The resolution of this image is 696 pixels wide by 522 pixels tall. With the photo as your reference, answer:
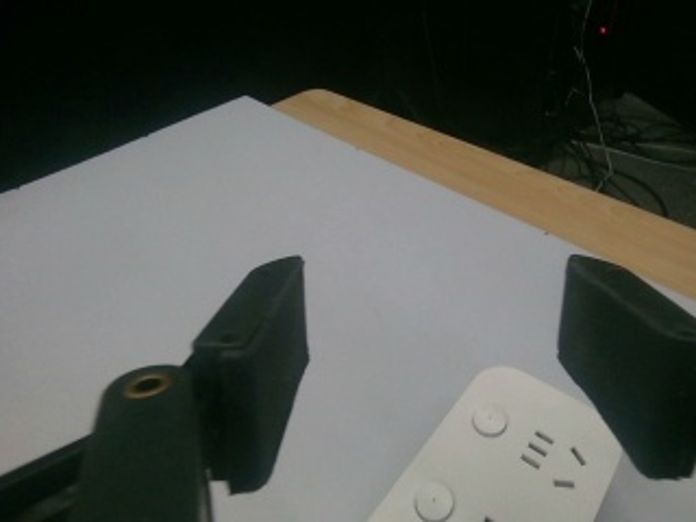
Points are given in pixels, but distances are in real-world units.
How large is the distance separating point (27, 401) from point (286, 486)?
0.160m

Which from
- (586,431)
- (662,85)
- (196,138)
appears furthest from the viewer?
(662,85)

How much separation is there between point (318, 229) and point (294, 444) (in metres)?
0.173

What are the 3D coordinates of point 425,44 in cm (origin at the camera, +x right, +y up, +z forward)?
(21.1, 58.7, 126.6)

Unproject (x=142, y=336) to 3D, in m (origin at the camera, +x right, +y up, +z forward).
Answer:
(-0.126, -0.046, 0.302)

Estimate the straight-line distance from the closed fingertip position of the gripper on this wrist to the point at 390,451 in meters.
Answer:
0.143

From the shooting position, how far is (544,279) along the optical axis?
0.983 ft

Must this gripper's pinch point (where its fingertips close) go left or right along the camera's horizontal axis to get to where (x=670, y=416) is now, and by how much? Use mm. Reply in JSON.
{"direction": "right", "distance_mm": 30}

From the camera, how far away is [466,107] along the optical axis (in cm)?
148.0

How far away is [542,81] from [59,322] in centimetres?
157.8

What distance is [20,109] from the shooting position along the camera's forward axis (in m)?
0.568

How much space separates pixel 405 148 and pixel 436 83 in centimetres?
98.5

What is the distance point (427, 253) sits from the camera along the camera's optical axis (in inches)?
13.06

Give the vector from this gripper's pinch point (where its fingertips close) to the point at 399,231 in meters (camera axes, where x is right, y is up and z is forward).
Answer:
(0.021, 0.028, 0.242)

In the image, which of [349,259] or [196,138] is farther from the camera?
[196,138]

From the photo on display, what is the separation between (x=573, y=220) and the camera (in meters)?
0.366

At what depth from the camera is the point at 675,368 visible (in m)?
0.064

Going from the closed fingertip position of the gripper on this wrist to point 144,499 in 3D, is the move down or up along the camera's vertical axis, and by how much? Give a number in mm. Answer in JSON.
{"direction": "down", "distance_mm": 17}

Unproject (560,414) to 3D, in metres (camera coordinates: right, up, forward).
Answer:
(0.091, -0.066, 0.195)

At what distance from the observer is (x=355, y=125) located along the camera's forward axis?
529 mm

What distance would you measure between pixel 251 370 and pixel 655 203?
1.691 metres

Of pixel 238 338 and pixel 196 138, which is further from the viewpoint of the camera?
pixel 196 138

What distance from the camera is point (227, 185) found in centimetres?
42.8

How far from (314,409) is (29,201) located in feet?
1.153

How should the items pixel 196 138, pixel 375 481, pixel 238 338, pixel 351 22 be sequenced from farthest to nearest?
pixel 351 22, pixel 196 138, pixel 375 481, pixel 238 338

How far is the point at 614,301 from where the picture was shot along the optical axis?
77mm

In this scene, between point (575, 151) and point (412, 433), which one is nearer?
point (412, 433)
